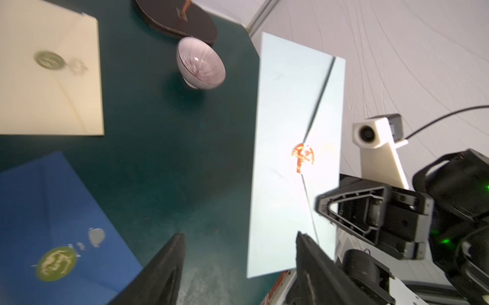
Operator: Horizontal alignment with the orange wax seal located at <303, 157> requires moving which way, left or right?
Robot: Right.
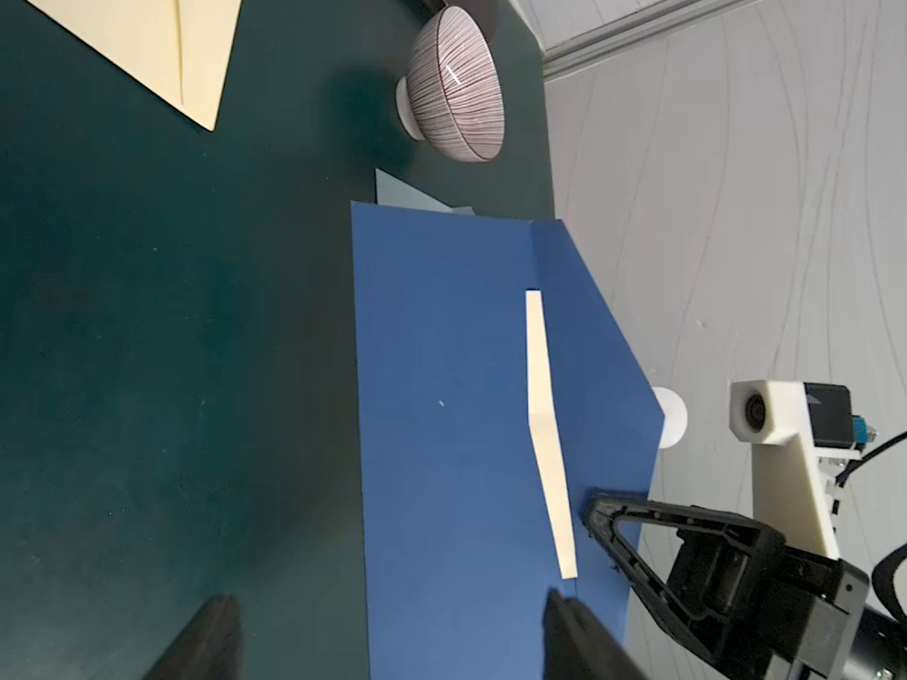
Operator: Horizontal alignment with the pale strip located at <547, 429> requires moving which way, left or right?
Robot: Right.
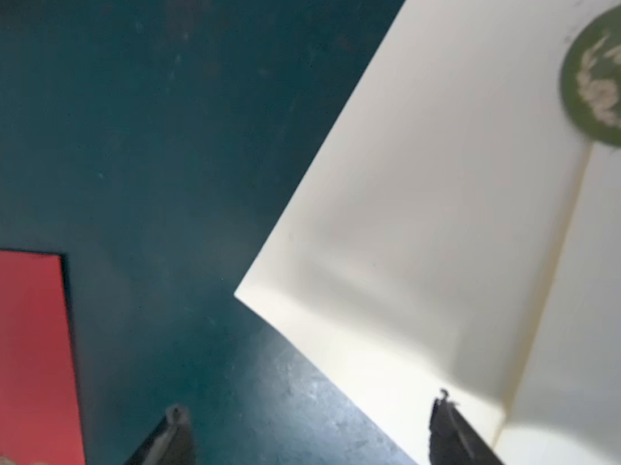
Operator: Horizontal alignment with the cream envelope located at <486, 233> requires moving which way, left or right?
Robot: Right.
